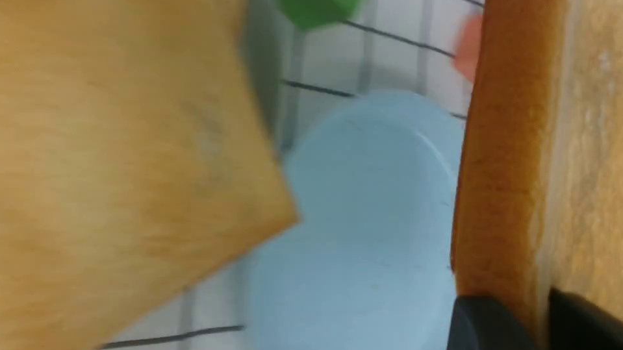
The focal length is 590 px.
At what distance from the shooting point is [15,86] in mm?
182

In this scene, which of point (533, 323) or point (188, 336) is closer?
point (533, 323)

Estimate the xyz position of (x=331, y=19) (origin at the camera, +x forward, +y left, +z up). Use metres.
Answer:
(0.309, -0.010, 0.081)

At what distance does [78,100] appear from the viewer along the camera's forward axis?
195 millimetres

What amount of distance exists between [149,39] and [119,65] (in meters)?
0.016

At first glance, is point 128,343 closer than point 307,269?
Yes

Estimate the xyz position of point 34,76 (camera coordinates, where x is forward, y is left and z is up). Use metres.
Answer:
(0.186, 0.089, 0.032)

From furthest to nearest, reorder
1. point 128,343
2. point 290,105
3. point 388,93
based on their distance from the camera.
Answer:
point 388,93 → point 290,105 → point 128,343

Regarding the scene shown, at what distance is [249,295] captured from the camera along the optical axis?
276 mm

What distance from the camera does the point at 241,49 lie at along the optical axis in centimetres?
28.4

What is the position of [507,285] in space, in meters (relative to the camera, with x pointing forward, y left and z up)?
(0.106, -0.035, -0.020)

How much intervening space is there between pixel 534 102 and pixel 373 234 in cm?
24.3

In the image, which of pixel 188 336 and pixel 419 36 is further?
pixel 419 36

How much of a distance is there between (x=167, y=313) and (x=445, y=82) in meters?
0.254

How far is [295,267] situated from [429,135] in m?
0.146

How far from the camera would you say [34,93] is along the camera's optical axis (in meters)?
0.186

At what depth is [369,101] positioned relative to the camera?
0.352 m

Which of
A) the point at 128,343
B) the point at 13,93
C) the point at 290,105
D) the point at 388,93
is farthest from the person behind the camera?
the point at 388,93

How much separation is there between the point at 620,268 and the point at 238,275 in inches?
6.72

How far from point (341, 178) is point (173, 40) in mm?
141

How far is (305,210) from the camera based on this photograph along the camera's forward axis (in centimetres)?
31.1

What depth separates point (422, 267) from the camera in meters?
0.375

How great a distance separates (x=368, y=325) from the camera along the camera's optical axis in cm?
34.0
